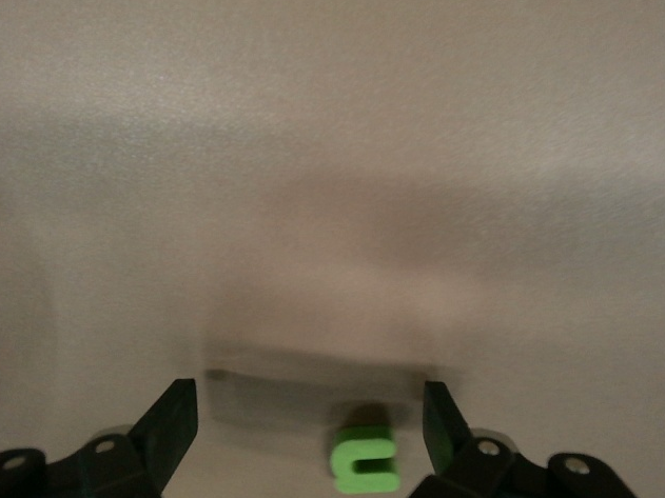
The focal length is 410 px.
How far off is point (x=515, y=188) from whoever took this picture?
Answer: 13.3 cm
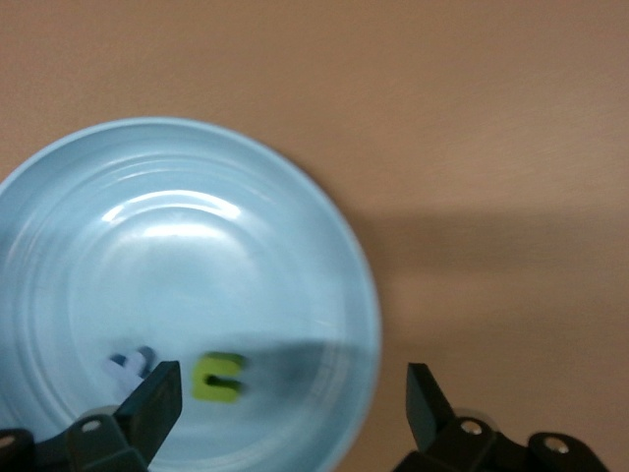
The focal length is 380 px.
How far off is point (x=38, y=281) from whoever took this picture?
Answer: 19.4 cm
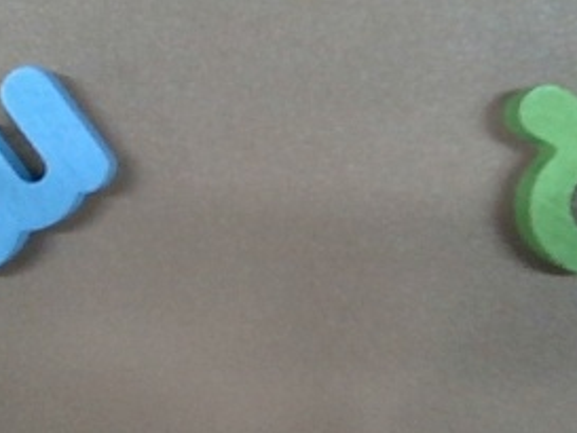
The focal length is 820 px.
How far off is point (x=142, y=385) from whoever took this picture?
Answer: 14.6 cm
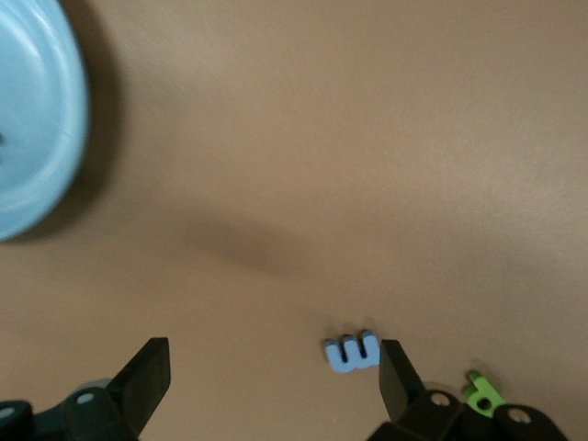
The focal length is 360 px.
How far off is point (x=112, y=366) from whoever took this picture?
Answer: 27.2 cm
